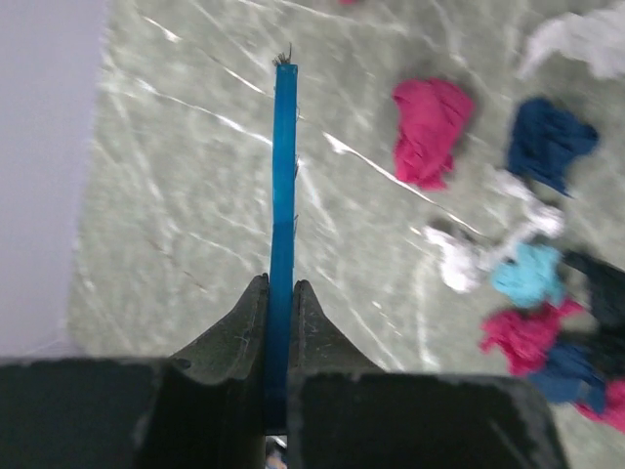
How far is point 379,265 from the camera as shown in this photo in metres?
0.35

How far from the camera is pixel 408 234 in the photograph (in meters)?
0.33

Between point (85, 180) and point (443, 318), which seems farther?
point (85, 180)

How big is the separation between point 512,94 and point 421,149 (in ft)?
0.22

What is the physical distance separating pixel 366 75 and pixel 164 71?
0.691 ft

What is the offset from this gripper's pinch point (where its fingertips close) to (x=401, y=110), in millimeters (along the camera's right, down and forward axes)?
(67, -99, 128)

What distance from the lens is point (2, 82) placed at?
1.265 feet

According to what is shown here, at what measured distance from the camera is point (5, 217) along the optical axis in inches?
18.61

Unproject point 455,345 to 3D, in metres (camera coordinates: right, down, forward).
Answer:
(0.113, 0.088, 0.334)

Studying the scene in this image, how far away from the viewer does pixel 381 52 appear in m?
0.30

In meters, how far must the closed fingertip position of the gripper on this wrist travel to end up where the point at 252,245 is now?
0.27

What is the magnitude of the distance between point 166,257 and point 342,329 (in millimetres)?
226

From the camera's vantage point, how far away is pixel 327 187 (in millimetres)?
351

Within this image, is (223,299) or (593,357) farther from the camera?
(223,299)

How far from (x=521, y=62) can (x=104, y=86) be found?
41.0cm

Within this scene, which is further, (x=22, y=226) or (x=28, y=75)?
(x=22, y=226)

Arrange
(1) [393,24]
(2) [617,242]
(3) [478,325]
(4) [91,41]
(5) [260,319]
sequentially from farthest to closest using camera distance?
(4) [91,41] → (3) [478,325] → (1) [393,24] → (2) [617,242] → (5) [260,319]

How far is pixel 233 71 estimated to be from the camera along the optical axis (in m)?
0.36

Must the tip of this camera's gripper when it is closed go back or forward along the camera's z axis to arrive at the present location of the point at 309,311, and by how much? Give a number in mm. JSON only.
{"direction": "back", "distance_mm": 39}

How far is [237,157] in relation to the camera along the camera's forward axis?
38.9cm

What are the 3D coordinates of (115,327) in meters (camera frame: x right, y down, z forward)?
(-0.276, 0.131, 0.581)

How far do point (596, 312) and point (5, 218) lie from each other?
22.61 inches

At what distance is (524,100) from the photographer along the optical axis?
26.4 cm

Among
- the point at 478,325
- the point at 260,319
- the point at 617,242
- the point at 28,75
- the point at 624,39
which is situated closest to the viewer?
the point at 260,319

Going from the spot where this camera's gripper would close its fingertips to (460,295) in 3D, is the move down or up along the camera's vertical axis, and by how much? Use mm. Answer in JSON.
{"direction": "down", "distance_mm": 28}

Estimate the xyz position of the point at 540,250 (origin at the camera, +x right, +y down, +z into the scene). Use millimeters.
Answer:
(143, 10, 267)

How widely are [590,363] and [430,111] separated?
19.0cm
